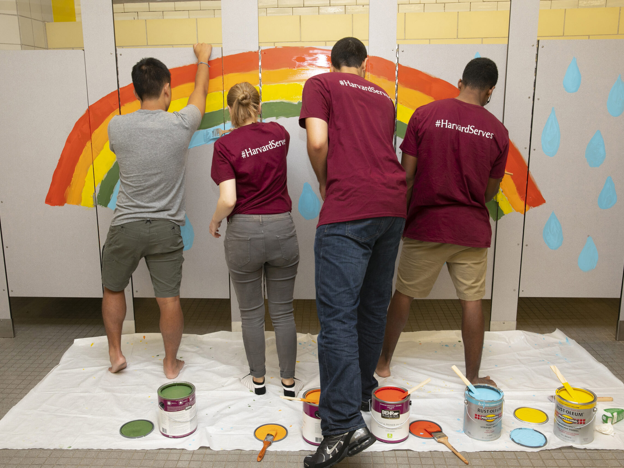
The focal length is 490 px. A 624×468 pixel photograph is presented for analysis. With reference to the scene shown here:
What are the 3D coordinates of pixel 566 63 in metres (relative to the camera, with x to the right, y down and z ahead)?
(1.25, -0.84, 2.42)

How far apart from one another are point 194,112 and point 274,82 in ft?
1.55

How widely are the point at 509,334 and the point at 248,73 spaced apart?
75.1 inches

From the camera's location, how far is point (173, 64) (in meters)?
2.42

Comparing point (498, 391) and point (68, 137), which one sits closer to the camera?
point (498, 391)

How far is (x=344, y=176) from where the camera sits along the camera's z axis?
5.21 ft

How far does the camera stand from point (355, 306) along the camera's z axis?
158 cm

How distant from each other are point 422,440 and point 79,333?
1.96 meters

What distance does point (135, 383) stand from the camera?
2167 millimetres

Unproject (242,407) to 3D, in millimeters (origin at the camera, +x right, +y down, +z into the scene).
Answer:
(-282, 698, 1968)

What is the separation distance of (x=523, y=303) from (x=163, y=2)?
3506 millimetres

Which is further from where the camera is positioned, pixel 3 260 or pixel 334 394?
pixel 3 260

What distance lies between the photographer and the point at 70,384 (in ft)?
7.03

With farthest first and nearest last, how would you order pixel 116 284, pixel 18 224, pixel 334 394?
pixel 18 224
pixel 116 284
pixel 334 394

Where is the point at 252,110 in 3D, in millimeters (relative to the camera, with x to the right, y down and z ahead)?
(-232, -479, 1901)

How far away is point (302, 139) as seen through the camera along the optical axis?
2.48 m

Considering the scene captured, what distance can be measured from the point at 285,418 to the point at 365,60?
138 cm

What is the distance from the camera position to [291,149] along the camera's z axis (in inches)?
98.0

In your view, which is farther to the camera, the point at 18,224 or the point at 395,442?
the point at 18,224

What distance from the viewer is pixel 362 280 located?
1.64 m

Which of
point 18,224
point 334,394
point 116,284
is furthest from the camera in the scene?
point 18,224

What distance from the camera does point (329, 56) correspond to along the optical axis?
7.85 feet

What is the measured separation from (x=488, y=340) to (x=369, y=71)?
1515 millimetres
